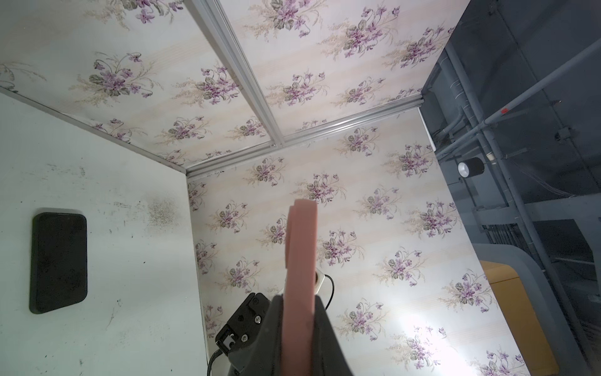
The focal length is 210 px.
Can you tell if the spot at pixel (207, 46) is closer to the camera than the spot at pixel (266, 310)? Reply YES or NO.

NO

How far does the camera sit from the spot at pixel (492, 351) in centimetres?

roughly 65.0 cm

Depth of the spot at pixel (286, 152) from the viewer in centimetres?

roughly 86.1 cm

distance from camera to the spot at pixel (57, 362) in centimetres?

roughly 33.5 cm

